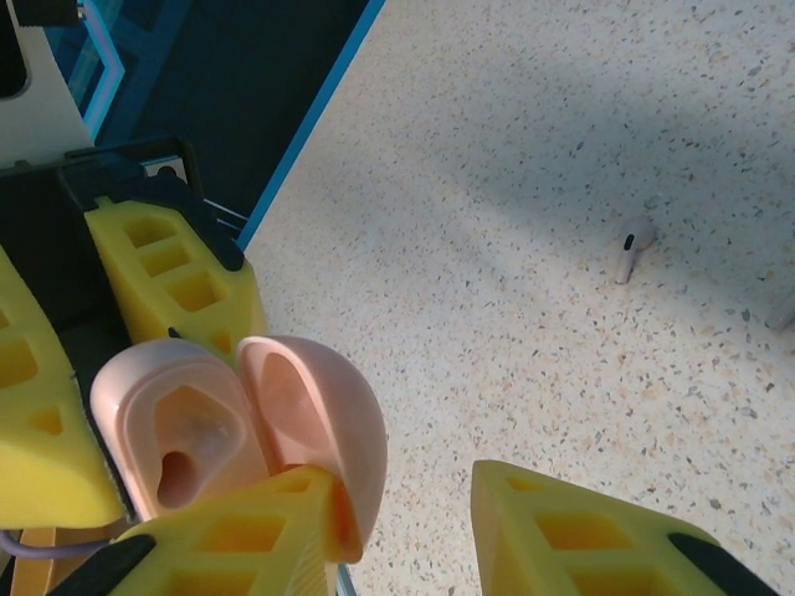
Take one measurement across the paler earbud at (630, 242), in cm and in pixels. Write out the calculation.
True span ≈ 2.7 cm
Opposite edges: (614, 269), (646, 219)
Span in the image = √((646 − 614)² + (269 − 219)²) = 59 px
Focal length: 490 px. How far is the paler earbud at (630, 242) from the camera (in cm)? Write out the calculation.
Depth = focal length × true span / span in the image = 490 × 2.7 / 59 = 22.4 cm
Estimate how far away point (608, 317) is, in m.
0.24
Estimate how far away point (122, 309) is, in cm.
11.8
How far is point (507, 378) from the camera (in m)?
0.27
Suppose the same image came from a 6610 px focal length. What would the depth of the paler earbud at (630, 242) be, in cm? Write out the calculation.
Depth = focal length × true span / span in the image = 6610 × 2.7 / 59 = 302.5 cm
